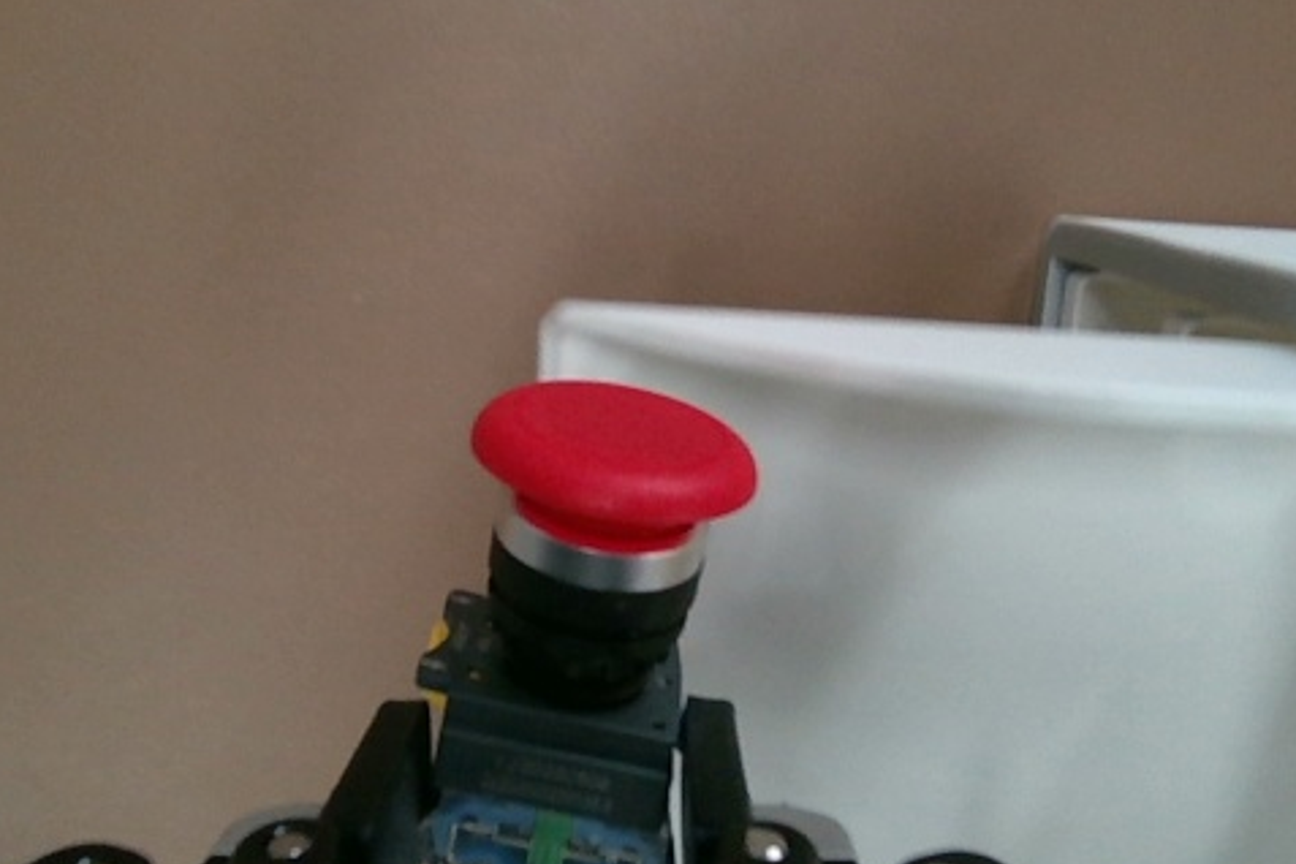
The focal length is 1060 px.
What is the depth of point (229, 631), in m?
0.390
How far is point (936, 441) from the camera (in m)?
0.195
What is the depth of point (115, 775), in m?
0.407
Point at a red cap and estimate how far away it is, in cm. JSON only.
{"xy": [612, 465], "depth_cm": 13.7}
